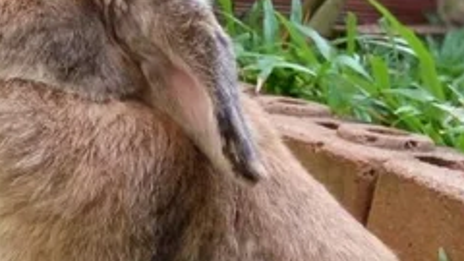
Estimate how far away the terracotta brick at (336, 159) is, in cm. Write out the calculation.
Opposite edges: (261, 98), (374, 192)
True span: about 8.1 cm
Span in the image = sqrt((374 - 261)^2 + (192 - 98)^2) = 147 px
Focal length: about 970 px
Depth = focal length * true span / span in the image = 970 * 8.1 / 147 = 53.4 cm
